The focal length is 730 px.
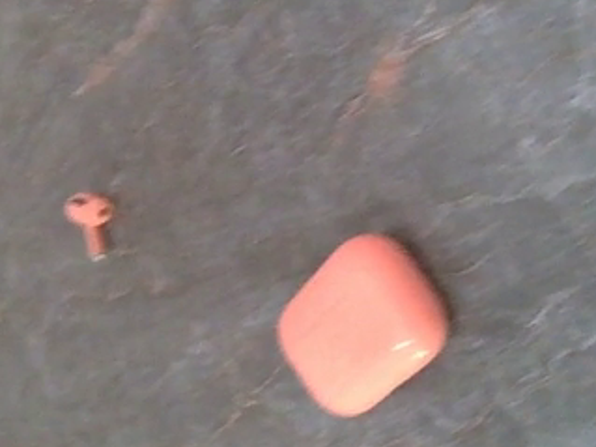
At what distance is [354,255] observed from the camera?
0.225 meters

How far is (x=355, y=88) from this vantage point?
233mm

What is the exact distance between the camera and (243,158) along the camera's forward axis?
276 mm

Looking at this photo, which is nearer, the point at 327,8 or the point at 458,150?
the point at 458,150

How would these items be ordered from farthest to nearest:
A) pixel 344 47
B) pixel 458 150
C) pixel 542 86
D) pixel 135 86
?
pixel 135 86
pixel 344 47
pixel 458 150
pixel 542 86

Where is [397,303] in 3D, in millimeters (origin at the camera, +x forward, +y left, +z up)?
(215, -29, -24)

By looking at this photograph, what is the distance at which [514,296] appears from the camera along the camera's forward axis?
0.205 m

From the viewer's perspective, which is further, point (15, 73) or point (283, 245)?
point (15, 73)

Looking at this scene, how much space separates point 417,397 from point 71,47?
0.766 feet

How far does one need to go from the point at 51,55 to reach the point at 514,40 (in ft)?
0.825

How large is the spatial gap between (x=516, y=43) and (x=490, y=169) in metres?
0.034

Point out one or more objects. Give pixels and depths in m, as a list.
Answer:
- coral case (363, 322): 0.222 m

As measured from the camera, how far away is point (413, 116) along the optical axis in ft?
0.719

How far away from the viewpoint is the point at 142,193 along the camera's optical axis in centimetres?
32.8

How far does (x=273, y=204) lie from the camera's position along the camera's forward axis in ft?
0.883

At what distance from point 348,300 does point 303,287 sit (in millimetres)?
22

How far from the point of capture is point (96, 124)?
1.135 feet

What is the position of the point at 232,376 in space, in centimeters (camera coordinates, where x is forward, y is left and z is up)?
(30.5, 2.8, -6.4)
